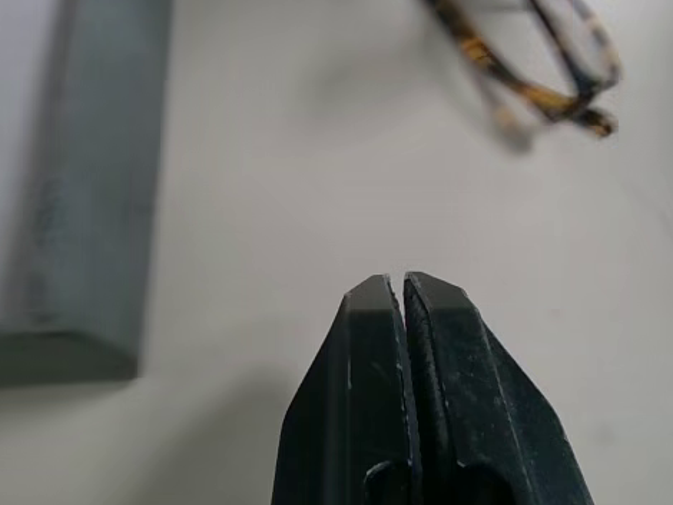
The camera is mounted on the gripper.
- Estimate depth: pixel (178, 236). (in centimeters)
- ~13.6 centimeters
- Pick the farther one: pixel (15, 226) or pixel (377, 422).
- pixel (15, 226)
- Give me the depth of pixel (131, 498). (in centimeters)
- ~10.8 centimeters
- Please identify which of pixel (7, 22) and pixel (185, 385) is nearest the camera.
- pixel (185, 385)
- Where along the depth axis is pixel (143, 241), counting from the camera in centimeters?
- ~13.1 centimeters
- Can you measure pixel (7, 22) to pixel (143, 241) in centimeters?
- ~8.8 centimeters
